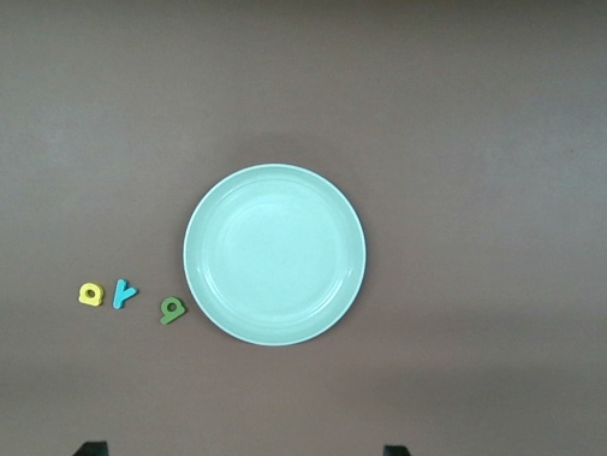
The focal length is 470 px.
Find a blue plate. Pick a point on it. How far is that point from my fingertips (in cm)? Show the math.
Where the fingertips would meet: pixel (250, 455), depth ≈ 16.4 cm
Blue plate: pixel (273, 241), depth ≈ 52.4 cm
Ahead = object depth − fingertip depth = 52.4 − 16.4 = 36.0 cm
Right of the fingertips ≈ 0.3 cm
Down from the fingertips ≈ -11.0 cm
Distance = √(ahead² + right² + down²) = √(36.0² + 0.3² + (-11.0)²) = 37.6 cm
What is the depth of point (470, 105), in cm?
50.0
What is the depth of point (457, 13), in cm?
48.7
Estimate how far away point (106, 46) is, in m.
0.500
